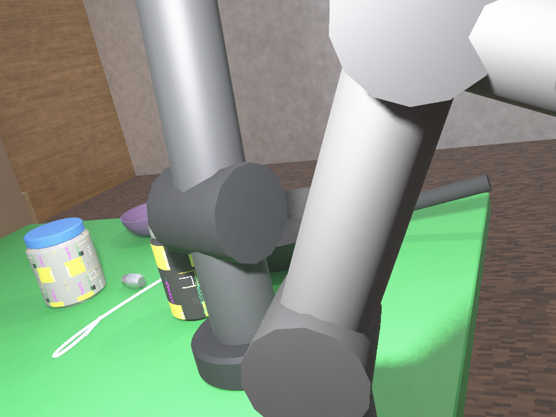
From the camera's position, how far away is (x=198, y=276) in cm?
50.0

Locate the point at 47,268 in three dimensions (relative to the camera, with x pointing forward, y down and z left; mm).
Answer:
(732, 80, 308)

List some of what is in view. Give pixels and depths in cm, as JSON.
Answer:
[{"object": "jar", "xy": [64, 263], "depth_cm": 73.4}, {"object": "plug", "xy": [133, 281], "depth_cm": 75.4}]

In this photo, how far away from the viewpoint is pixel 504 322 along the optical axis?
166.1 cm

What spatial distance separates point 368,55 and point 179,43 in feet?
0.843

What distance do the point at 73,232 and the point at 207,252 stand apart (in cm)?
34.9

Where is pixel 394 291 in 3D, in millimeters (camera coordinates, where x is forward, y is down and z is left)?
(606, 92, -129)

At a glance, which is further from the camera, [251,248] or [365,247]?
[251,248]

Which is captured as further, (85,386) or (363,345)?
(85,386)

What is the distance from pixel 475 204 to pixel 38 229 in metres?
0.624

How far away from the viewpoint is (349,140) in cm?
23.4

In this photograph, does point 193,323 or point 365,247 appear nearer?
point 365,247

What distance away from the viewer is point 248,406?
0.472 meters

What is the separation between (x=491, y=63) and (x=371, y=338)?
15.1 centimetres

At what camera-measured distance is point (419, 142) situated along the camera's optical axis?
230 mm

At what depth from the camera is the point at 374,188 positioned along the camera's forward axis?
0.237 meters

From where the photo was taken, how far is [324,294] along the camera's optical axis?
0.261m

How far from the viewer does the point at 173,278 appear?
619mm
